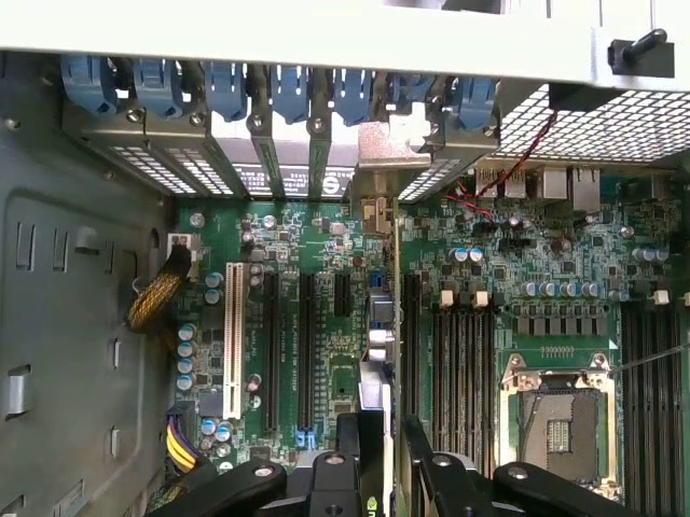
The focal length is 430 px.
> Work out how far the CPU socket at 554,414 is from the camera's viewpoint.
~25.9cm.
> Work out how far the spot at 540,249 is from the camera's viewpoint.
~26.6cm.
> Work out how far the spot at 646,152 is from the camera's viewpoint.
~21.6cm.
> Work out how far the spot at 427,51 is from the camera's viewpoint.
~10.6cm.
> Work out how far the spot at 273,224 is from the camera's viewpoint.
~25.2cm.
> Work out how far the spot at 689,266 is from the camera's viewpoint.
~27.4cm.
